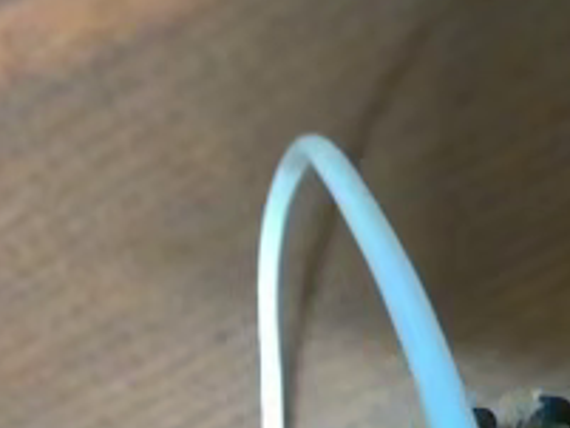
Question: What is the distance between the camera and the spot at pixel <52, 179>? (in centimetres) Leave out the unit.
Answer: 18.7

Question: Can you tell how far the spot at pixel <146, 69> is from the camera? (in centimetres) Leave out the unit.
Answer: 18.2

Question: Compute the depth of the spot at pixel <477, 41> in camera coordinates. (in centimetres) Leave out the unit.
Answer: 16.0

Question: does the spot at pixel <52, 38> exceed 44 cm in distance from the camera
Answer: No

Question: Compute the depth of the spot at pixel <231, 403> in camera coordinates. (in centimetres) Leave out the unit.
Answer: 17.3

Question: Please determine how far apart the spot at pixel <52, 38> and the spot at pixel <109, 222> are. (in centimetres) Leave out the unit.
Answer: 3.8

